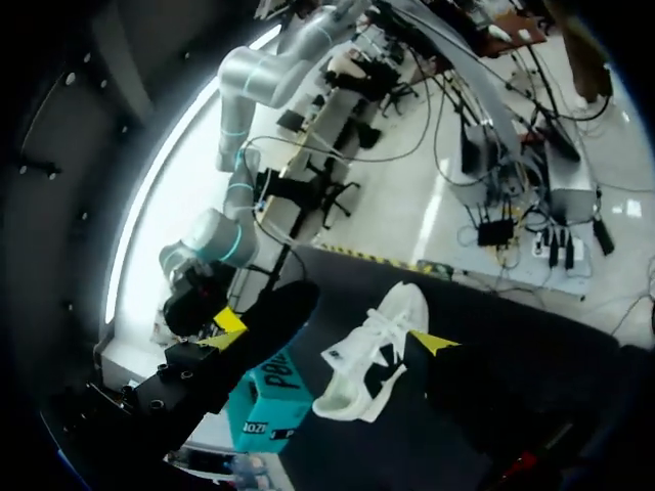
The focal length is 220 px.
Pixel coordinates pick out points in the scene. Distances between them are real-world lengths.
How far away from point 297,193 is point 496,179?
1836mm

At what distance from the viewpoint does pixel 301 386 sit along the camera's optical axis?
0.52 m

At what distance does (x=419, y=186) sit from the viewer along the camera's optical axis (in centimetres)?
160.3

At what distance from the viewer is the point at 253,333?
0.743ft

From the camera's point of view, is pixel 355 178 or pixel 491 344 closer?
pixel 491 344

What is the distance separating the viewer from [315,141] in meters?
3.25

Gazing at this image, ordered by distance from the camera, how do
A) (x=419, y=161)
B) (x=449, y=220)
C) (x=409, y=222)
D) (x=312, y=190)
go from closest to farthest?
1. (x=449, y=220)
2. (x=409, y=222)
3. (x=419, y=161)
4. (x=312, y=190)

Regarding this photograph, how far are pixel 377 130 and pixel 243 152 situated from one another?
8.222ft

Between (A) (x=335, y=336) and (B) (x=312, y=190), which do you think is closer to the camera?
(A) (x=335, y=336)

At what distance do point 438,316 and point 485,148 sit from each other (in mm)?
956

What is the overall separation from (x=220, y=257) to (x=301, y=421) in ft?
1.65

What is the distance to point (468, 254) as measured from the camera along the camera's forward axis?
95.1 centimetres

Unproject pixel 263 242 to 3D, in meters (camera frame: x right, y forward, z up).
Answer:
(-1.002, 3.248, 0.126)

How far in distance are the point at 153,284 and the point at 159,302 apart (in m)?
0.29

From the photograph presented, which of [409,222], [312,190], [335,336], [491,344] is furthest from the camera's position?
[312,190]

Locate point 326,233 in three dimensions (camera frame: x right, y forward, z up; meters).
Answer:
(-0.016, 2.610, 0.210)

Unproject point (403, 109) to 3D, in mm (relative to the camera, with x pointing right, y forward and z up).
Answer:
(992, 2282, 1859)

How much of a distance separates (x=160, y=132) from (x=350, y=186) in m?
2.81

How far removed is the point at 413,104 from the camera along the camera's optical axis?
2.13 metres

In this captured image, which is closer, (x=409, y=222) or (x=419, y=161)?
(x=409, y=222)

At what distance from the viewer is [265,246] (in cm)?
326.8

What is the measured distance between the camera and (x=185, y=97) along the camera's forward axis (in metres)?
2.01

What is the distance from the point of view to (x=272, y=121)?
3.02 m
